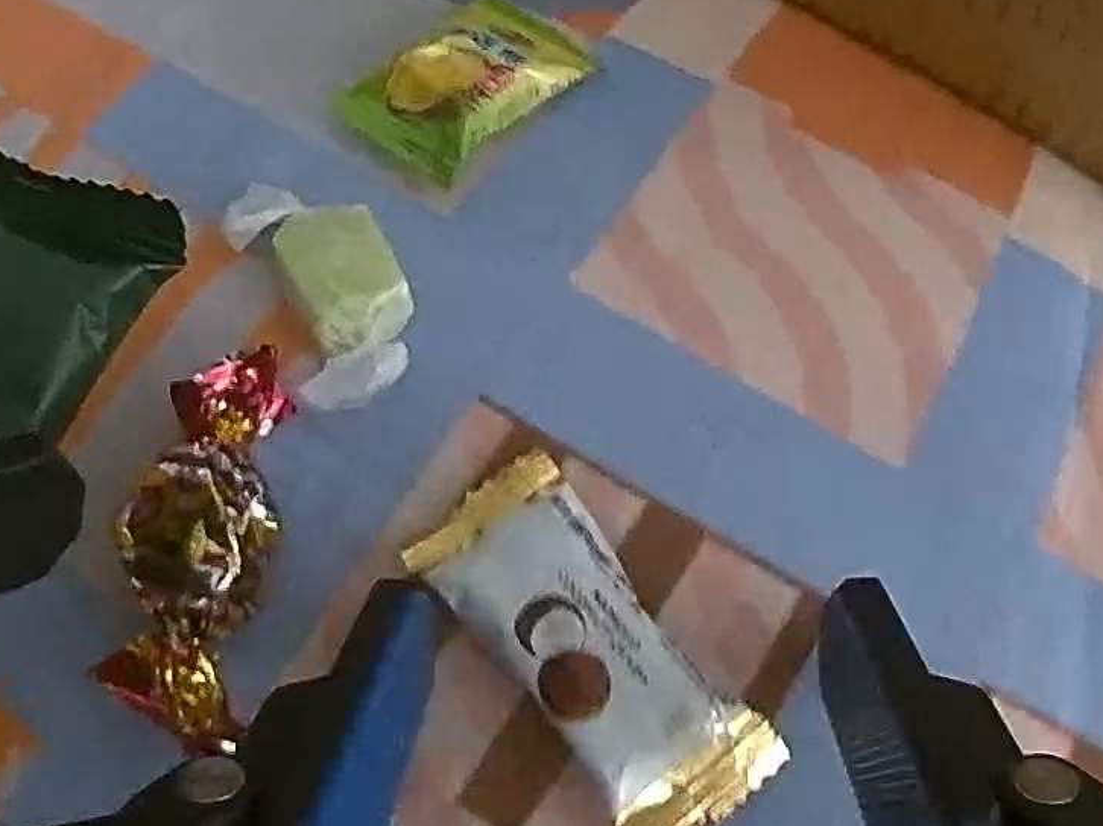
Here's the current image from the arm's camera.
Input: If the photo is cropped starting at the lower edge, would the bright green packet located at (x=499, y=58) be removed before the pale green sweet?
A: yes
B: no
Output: B
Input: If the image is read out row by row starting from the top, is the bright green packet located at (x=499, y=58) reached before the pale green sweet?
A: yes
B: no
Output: A
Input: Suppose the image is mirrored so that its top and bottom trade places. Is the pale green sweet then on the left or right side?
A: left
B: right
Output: A
